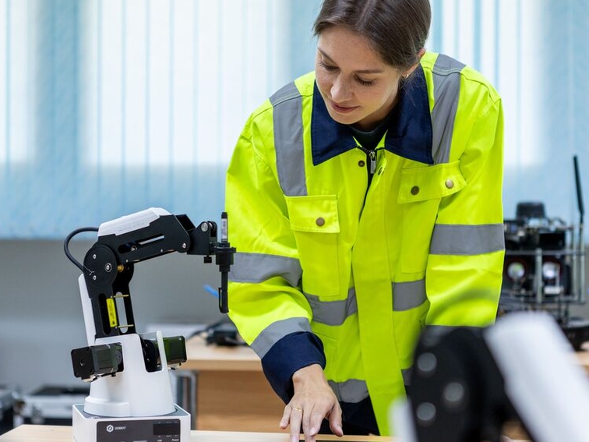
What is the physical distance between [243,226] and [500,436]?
108 cm

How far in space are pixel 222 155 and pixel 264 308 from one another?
5.23ft

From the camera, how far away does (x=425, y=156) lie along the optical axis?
163 centimetres

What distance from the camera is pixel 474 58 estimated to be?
3070 mm

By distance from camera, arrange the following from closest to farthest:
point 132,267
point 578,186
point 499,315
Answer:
point 132,267 < point 499,315 < point 578,186

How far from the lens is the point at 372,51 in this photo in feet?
4.88

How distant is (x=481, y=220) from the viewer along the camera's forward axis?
1.62 meters

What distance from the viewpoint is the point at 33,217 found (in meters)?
3.18

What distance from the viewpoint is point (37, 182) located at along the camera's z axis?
3189 millimetres

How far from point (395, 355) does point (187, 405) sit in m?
1.08

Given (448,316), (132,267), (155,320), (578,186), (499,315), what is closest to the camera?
(448,316)

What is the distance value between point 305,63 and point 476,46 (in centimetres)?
62

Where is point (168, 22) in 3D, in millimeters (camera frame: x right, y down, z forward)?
(-468, -736, 3174)

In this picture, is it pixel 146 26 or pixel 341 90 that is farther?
pixel 146 26

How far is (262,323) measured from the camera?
5.15 ft

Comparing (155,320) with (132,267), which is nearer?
(132,267)

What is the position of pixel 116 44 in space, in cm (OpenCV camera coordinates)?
(-66, -66, 318)

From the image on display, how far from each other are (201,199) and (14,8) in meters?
1.02

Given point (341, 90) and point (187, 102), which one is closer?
point (341, 90)

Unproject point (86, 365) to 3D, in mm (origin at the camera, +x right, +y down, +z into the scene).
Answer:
(-350, 243, 1440)

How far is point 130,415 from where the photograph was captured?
4.77ft

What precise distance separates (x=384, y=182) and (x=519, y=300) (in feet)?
3.68

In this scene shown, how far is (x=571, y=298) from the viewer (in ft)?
8.58
